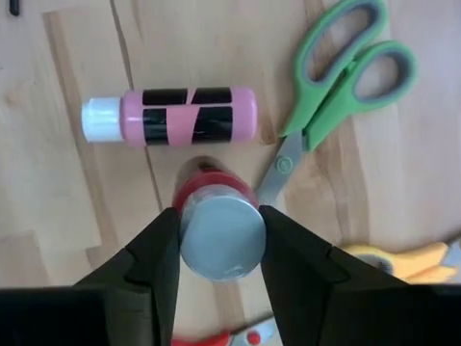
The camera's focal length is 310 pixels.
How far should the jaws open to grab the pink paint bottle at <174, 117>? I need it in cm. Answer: Something like 3.1 cm.
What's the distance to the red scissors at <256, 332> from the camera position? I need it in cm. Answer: It's about 23.3 cm away.
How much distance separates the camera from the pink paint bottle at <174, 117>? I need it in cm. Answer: Looks like 17.6 cm.
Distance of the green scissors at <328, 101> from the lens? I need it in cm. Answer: Somewhere near 20.2 cm.
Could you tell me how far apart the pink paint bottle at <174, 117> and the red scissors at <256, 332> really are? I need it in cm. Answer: 17.1 cm
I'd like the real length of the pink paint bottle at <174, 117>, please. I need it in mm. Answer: close to 100 mm
